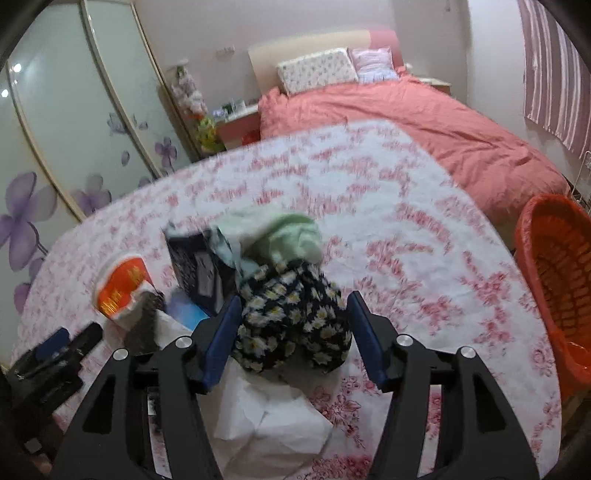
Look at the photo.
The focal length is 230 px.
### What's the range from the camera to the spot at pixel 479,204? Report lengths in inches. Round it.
approximately 20 inches

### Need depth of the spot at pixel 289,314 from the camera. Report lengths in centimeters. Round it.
approximately 11 centimeters

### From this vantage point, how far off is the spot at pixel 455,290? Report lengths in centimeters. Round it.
approximately 14 centimeters

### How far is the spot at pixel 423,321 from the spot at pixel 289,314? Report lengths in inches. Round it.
approximately 4 inches

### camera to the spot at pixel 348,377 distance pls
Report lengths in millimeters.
approximately 124 millimeters

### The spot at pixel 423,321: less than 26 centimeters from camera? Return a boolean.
true

